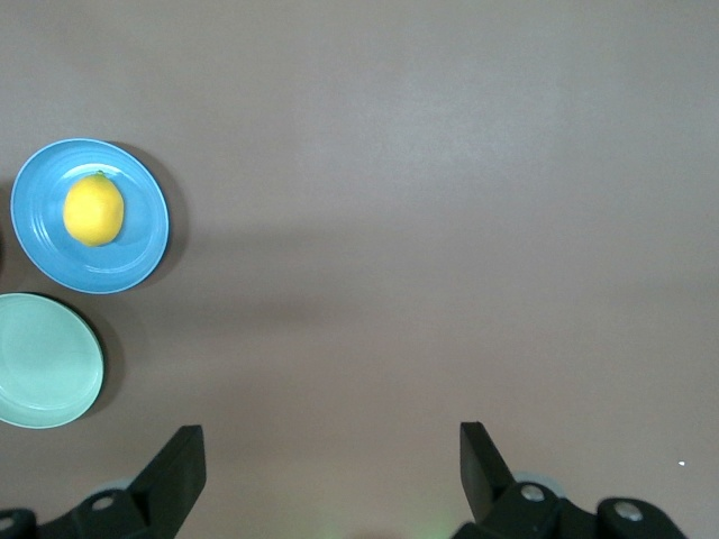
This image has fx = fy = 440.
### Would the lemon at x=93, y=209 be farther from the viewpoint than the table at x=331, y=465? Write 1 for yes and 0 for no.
0

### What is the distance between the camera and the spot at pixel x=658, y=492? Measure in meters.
0.655 meters

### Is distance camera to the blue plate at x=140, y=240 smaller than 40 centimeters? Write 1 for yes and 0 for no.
0

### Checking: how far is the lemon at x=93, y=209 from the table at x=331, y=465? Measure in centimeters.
47.6 centimeters

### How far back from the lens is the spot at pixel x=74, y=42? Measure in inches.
21.2 inches

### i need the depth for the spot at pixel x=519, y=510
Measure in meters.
0.098 meters

